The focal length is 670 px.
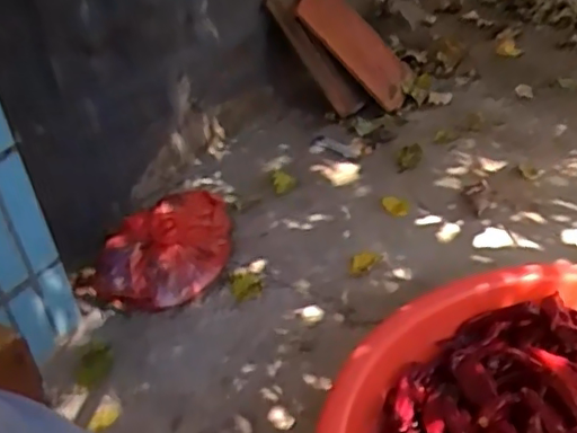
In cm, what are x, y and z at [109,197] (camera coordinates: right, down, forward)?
(-34.1, -3.6, 129.7)

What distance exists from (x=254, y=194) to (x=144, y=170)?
0.761ft

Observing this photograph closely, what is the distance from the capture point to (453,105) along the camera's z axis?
1.57m

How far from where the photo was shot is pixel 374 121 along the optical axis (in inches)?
62.48

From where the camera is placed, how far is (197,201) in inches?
50.07

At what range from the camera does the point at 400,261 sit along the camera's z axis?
46.83 inches

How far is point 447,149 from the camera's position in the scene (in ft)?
4.78

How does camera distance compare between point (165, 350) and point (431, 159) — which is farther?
point (431, 159)

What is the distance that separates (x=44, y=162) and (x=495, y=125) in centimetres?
95.6

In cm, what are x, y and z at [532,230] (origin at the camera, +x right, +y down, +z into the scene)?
(45.1, 2.6, 121.4)

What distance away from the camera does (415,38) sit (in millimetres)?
1796

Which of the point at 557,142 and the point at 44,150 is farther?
the point at 557,142

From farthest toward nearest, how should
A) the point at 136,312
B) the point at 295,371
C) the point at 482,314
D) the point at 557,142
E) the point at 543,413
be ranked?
the point at 557,142 → the point at 136,312 → the point at 295,371 → the point at 482,314 → the point at 543,413

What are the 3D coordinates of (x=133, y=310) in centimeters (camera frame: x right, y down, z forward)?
(-27.1, 16.5, 118.5)

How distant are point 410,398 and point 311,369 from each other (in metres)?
0.29

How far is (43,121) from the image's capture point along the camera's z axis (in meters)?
1.20

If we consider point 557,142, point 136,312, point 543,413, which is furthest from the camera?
point 557,142

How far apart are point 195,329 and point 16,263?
299 millimetres

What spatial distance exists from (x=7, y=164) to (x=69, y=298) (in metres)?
0.26

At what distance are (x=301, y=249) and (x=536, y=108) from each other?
70.9 centimetres

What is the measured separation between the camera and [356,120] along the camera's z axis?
159.2cm

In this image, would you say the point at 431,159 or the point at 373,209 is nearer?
the point at 373,209

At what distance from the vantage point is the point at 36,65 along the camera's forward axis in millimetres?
1136
